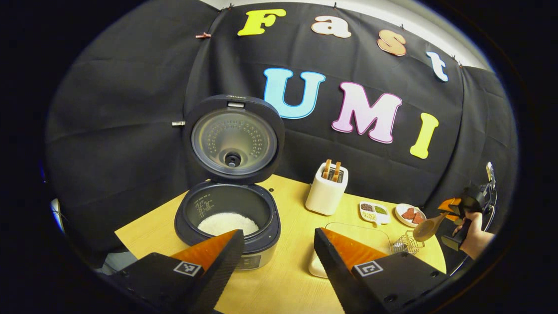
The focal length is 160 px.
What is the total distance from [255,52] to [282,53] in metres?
0.18

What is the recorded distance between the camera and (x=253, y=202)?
1.356 ft

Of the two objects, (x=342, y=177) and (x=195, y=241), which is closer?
(x=195, y=241)

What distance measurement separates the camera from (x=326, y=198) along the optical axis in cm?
54.9

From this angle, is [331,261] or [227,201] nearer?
[331,261]

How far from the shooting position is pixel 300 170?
2.790 feet

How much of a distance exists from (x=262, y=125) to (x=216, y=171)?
19.3 cm

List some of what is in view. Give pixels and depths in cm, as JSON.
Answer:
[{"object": "chopstick holder", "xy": [327, 196], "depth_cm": 54.6}, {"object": "rice cooker", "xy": [227, 221], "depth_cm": 40.7}]

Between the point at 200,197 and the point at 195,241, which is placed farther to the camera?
the point at 200,197

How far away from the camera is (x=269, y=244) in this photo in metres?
0.26

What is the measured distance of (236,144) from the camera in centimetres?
38.3

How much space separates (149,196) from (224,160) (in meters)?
0.79

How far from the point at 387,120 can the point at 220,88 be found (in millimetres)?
975

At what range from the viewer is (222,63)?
31.79 inches

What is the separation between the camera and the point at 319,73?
70.9 centimetres

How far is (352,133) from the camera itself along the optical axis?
737mm

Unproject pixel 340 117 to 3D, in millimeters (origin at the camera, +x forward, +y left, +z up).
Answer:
(736, -307, 227)

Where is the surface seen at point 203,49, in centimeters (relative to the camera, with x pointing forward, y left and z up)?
(79.2, 54.1, 87.4)
